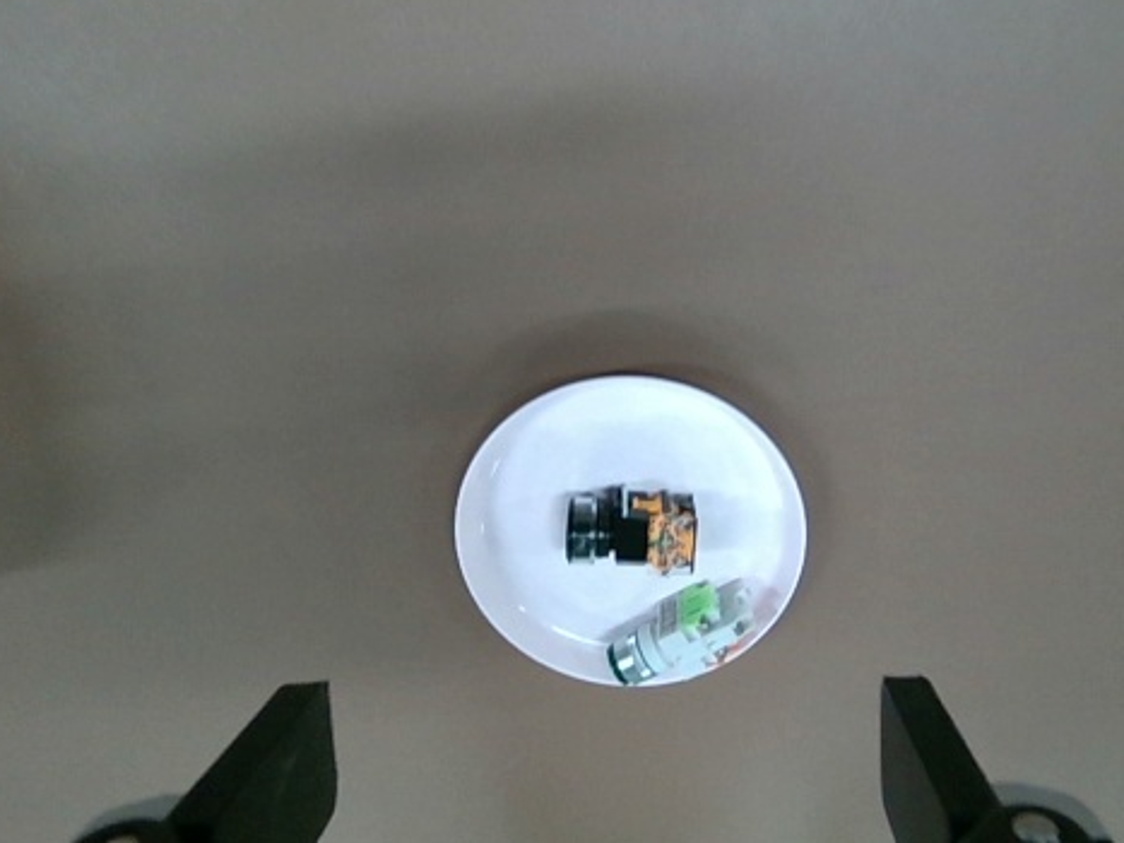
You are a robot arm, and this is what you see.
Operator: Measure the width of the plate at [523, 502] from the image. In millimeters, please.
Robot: It measures about 185 mm.
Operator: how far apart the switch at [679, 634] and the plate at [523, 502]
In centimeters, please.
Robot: Best guess: 11 cm.
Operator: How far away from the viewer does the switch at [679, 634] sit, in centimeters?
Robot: The switch at [679, 634] sits about 49 cm away.
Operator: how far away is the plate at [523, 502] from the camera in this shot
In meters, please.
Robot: That's 0.50 m.
